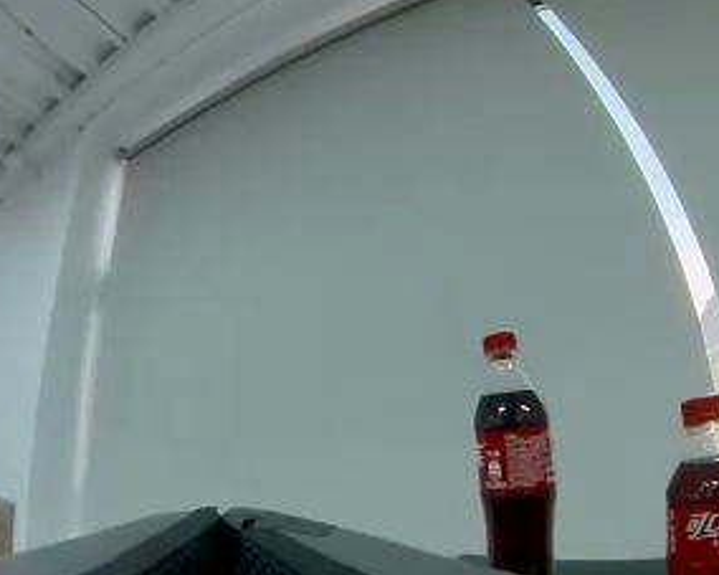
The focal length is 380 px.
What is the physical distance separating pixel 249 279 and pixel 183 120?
918 mm

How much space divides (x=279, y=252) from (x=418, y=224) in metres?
0.373

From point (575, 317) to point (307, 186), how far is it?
741 millimetres

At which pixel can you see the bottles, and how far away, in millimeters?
(512, 487), 273 millimeters

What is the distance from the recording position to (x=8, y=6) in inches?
37.27

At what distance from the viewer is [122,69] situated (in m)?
1.308

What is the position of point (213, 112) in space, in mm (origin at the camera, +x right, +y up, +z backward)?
(-540, 717, -1390)

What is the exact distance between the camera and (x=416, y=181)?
983mm

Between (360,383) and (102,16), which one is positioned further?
(102,16)

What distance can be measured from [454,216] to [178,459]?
0.943 meters

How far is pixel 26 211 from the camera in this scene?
1385mm

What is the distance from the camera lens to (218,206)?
1.182 m

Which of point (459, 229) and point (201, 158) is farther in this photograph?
point (201, 158)

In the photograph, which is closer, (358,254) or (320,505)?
(320,505)

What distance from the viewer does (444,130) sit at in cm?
101.1

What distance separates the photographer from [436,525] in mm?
700

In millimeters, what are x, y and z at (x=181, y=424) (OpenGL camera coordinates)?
(-479, -385, -931)

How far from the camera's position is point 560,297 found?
78.9 cm
